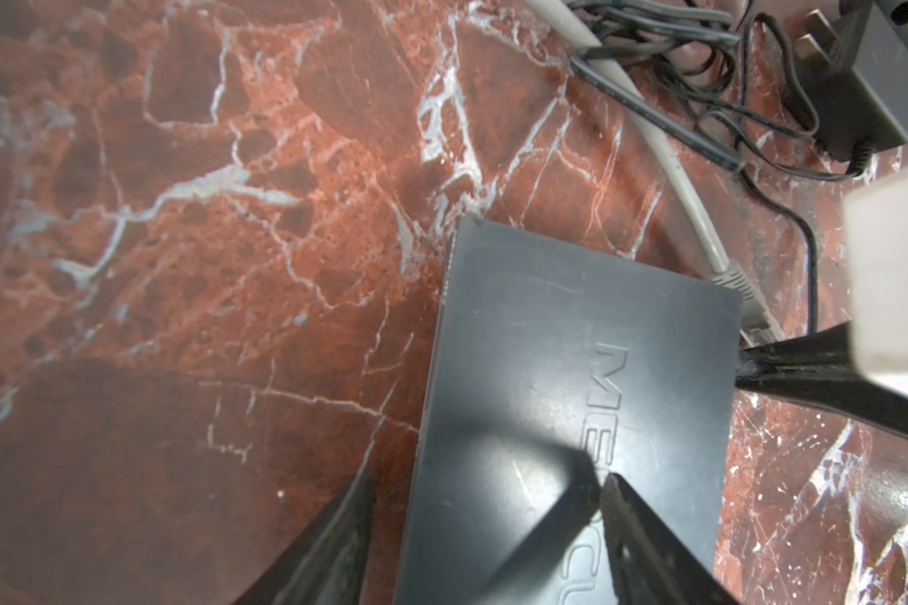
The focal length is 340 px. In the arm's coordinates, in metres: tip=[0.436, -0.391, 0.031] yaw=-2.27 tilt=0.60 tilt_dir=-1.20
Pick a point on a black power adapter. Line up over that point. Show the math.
Black power adapter: pixel (861, 79)
Going straight down, the gripper lands at: (484, 496)
Gap right in the picture: about 0.160 m
Gap up in the picture: about 0.138 m
Picture right, in the arm's axes = (cos(yaw), sin(yaw)) = (cos(-2.27), sin(-2.27)) = (-0.644, -0.765)
Picture up, in the arm's axes = (-sin(yaw), cos(yaw)) = (0.765, -0.644)
Move = gap right * picture right + gap up * picture up = 0.160 * (-0.644, -0.765) + 0.138 * (0.765, -0.644) = (0.003, -0.211) m
Goal = tip + move = (0.436, -0.391) + (0.003, -0.211) = (0.439, -0.602) m
Distance to move = sqrt(0.003^2 + (-0.211)^2) = 0.211 m
Lined up already (within 0.02 m)? 0.211 >= 0.02, so no
